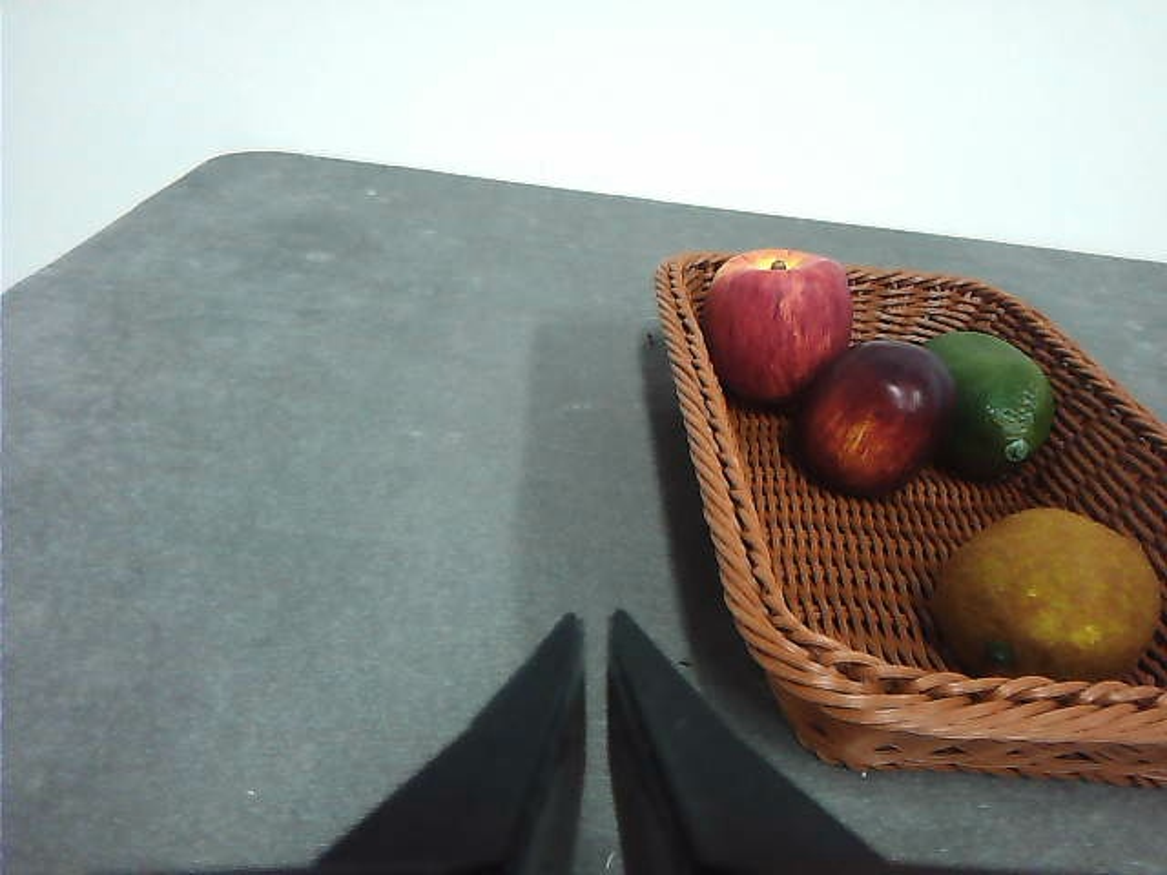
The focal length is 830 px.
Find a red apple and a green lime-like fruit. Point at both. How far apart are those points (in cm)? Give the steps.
Red apple: at (779, 325), depth ≈ 37.0 cm
Green lime-like fruit: at (994, 401), depth ≈ 35.0 cm
Gap across the image ≈ 9.3 cm
Depth gap = 37.0 - 35.0 = 2.0 cm
Distance = √(gap across the image² + depth gap²) = √(9.3² + 2.0²) = 9.5 cm
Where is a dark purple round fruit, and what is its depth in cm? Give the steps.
Location: (872, 414)
Edge pixels: (816, 475), (936, 355)
Span in pixels = √((936 - 816)² + (475 - 355)²) = 170 px
Real span ≈ 6.9 cm
Distance = focal length · real span / span in pixels = 830 · 6.9 / 170 = 33.7 cm
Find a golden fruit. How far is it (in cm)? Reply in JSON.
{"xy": [1043, 593], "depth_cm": 25.1}
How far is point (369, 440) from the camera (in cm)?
36.8
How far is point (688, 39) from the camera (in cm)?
65.9
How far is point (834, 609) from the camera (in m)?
0.296
